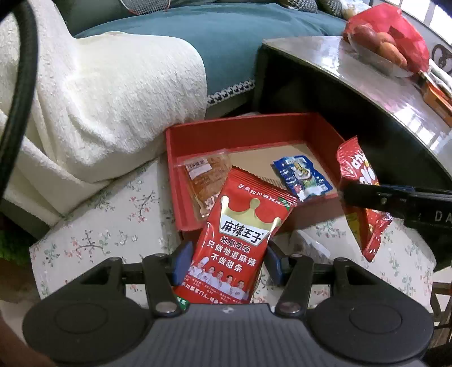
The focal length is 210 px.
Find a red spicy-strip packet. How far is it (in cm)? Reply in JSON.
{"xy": [250, 209], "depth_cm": 15.7}
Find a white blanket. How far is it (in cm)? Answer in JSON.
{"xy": [109, 93], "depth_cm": 21.3}
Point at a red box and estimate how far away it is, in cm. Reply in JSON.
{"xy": [245, 133], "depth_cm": 35.9}
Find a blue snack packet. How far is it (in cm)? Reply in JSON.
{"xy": [305, 181], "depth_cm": 32.0}
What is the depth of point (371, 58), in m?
0.364
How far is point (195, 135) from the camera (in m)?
0.336
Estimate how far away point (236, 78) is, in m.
0.349
